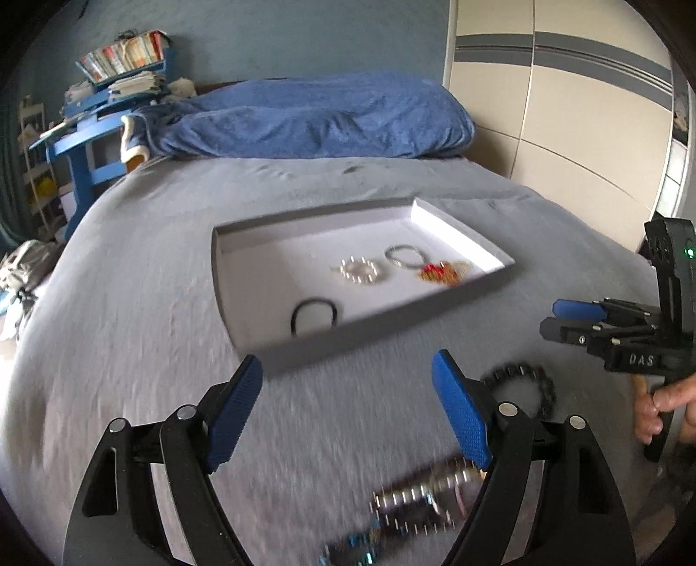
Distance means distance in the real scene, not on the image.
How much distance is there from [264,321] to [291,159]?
769 mm

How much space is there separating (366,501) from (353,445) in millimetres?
38

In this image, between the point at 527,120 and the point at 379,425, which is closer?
the point at 379,425

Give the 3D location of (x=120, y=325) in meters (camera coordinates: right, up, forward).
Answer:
(-0.221, -0.036, 0.187)

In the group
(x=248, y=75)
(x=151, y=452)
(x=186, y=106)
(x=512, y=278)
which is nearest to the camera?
(x=151, y=452)

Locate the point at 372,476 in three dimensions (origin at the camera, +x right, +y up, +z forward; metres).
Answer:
(0.014, -0.108, 0.126)

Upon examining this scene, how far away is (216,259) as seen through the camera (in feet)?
0.79

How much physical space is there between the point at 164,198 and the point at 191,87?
3.992 feet

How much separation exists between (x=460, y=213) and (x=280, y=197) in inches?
13.35

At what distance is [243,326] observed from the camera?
206 mm

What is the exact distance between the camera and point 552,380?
17.1 cm

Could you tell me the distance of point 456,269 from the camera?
0.30 meters

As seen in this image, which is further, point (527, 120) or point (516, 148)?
point (516, 148)

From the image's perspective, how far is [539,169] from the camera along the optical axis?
1.10m

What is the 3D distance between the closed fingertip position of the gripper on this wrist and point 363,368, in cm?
6.4

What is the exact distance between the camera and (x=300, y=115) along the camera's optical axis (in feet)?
2.65

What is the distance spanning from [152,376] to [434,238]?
0.36 meters

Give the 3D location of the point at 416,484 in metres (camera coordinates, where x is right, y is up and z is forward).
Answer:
(0.039, -0.113, 0.120)

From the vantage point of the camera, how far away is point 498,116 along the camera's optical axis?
1248 mm

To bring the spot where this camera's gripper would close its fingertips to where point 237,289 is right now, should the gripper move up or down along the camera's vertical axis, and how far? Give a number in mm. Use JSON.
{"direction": "up", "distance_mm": 33}

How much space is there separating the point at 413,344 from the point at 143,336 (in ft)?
0.77

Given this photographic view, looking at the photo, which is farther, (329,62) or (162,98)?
(329,62)

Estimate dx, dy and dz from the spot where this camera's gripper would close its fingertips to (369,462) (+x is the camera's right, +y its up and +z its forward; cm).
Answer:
(1.2, -6.8, 0.3)

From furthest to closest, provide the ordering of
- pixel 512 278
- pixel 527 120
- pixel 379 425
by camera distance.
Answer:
1. pixel 527 120
2. pixel 512 278
3. pixel 379 425

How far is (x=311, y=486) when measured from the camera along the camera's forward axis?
0.390 feet

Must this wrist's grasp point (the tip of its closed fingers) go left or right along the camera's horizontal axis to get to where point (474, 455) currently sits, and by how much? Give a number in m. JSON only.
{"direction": "right", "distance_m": 0.039}

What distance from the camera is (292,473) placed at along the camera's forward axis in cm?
12.4
